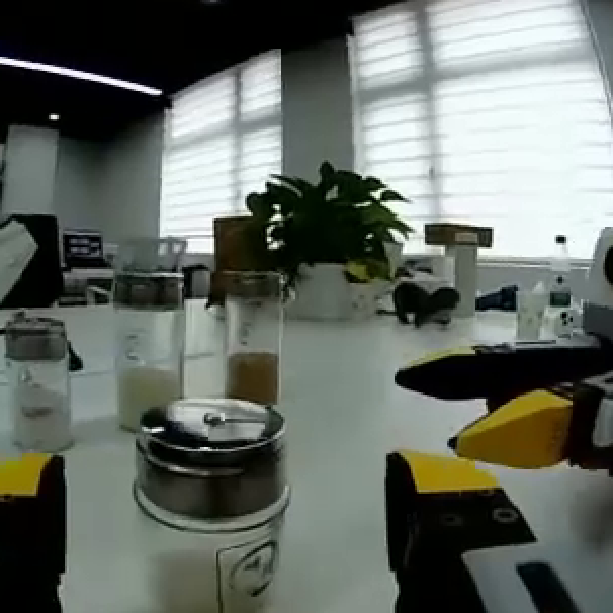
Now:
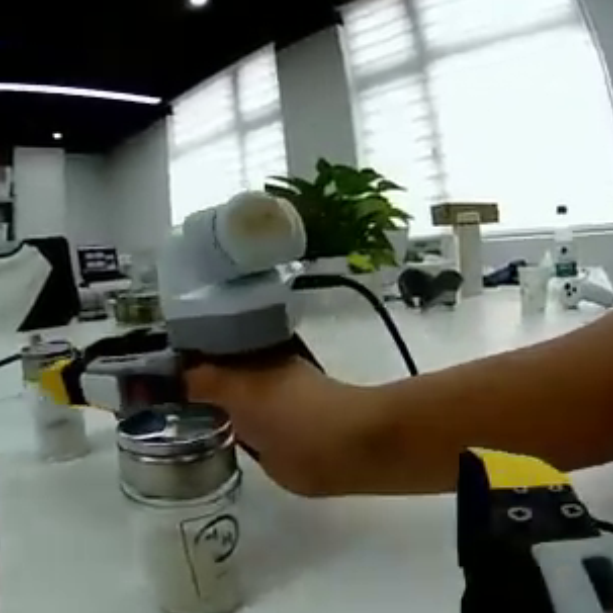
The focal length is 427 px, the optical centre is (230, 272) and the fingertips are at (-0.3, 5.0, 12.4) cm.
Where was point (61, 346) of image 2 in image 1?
[51, 325]
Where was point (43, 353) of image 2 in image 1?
[32, 328]
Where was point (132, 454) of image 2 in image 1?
[156, 461]
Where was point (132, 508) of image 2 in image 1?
[148, 525]
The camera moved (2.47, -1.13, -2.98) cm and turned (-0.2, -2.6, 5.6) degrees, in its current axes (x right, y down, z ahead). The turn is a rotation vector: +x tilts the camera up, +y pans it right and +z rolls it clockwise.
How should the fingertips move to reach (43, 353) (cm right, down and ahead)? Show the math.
In image 1: (32, 328)
Lens distortion: too large to triangulate
Depth ≈ 29.3 cm
Right of the camera ≈ -13.9 cm
Down from the camera ≈ 6.0 cm
Offset = (right, down, depth) - fingertips = (-13.9, 6.0, 29.3) - (-0.3, 5.0, 12.4) = (-13.6, 1.0, 16.9) cm
Is that point where the fingertips would close? no
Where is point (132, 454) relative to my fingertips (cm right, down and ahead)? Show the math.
In image 1: (156, 461)
Lens distortion: too large to triangulate
Depth ≈ 13.2 cm
Right of the camera ≈ -3.3 cm
Down from the camera ≈ 6.1 cm
Offset = (right, down, depth) - fingertips = (-3.3, 6.1, 13.2) - (-0.3, 5.0, 12.4) = (-3.0, 1.1, 0.8) cm
Is that point where the fingertips would close? maybe
